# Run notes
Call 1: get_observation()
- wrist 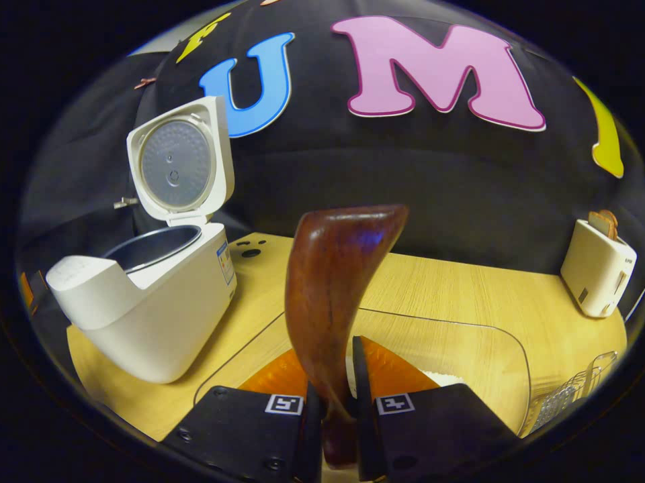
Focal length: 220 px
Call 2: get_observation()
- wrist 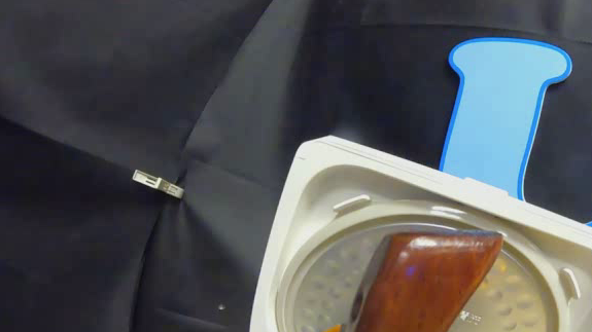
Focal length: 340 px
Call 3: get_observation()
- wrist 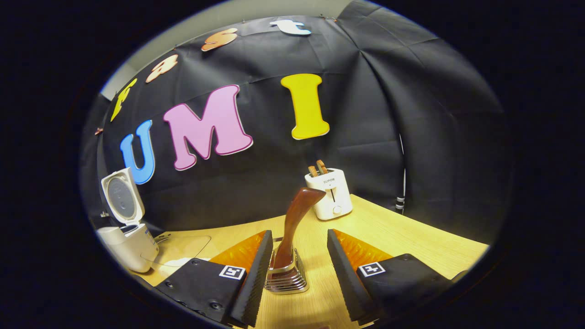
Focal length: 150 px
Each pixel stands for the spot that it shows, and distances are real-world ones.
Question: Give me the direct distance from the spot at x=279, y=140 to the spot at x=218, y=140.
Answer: It comes to 0.25 meters.

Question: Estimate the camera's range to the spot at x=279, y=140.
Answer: It's 0.56 meters away.

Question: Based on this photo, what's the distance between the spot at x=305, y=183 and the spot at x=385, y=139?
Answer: approx 0.44 meters

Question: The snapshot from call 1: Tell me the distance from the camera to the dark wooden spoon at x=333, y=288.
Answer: Somewhere near 0.06 meters.

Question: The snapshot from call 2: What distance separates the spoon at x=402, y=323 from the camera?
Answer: It's 0.06 meters away.

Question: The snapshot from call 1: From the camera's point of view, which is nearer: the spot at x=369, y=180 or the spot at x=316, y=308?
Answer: The spot at x=316, y=308 is nearer the lens.

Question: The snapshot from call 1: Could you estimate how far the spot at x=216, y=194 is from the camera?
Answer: Maybe 0.31 meters.

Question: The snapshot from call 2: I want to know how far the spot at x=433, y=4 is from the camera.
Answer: Close to 0.43 meters.

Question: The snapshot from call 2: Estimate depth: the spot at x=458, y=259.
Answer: 0.06 meters or so.

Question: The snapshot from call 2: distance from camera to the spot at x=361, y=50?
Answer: Looks like 0.52 meters.

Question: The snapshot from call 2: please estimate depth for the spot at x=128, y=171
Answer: Roughly 0.58 meters from the viewpoint.

